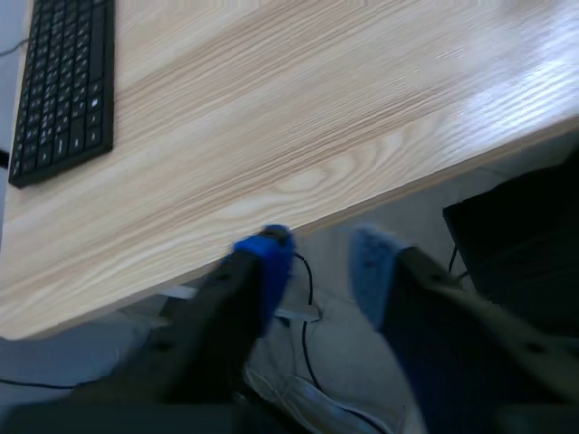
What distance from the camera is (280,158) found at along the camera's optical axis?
0.244 metres

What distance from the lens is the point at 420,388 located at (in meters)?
0.102

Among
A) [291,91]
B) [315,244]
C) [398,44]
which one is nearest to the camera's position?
[398,44]

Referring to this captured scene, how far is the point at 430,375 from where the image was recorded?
97 millimetres

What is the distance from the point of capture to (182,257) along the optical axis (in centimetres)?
25.2

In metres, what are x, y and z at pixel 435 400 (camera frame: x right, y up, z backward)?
(0.038, -0.047, -0.095)

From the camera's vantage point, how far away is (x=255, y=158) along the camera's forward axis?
0.252 meters

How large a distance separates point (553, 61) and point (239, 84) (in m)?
0.206

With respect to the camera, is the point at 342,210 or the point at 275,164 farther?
the point at 275,164

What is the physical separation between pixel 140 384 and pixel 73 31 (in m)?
0.452

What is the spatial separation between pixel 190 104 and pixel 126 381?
27.0 cm

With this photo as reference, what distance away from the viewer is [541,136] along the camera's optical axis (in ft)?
0.616

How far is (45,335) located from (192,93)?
237mm

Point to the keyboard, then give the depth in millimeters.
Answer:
(63, 81), 358 millimeters

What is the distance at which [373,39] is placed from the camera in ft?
0.799

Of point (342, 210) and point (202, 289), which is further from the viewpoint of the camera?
point (342, 210)

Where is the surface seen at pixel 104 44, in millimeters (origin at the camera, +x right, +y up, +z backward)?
(-193, 185, -360)

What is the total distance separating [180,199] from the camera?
0.882ft
